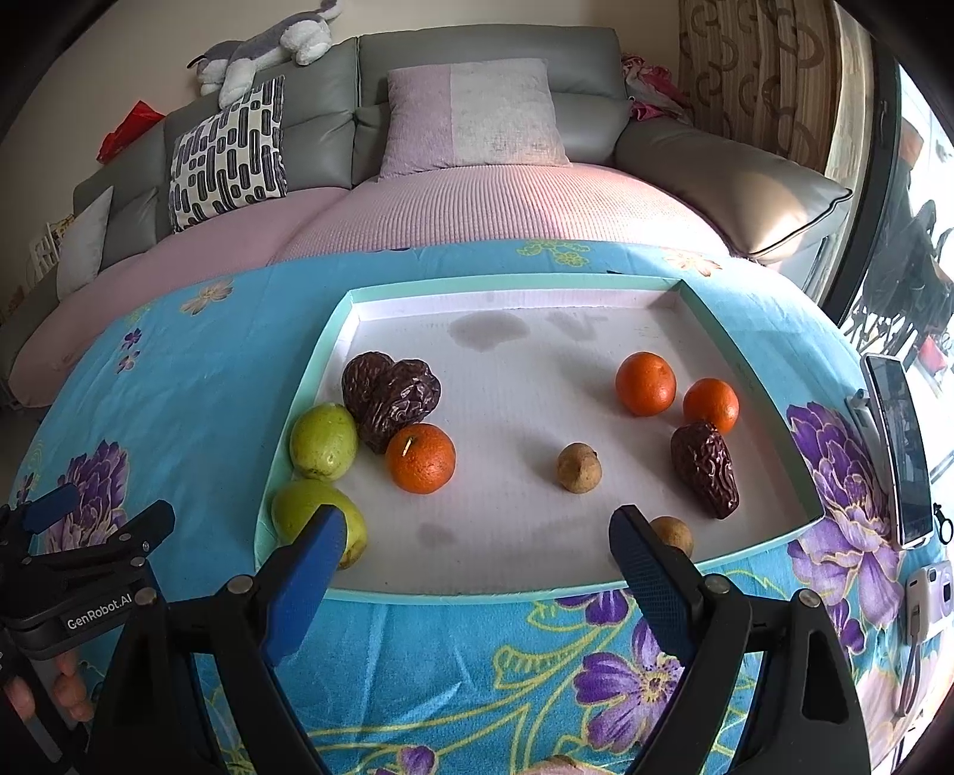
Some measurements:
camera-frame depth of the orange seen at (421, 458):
17.0 centimeters
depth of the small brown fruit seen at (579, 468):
17.0 centimeters
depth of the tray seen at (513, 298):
28.9 centimeters
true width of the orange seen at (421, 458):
3.5 centimeters
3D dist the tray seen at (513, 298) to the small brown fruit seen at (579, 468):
17.0 centimeters
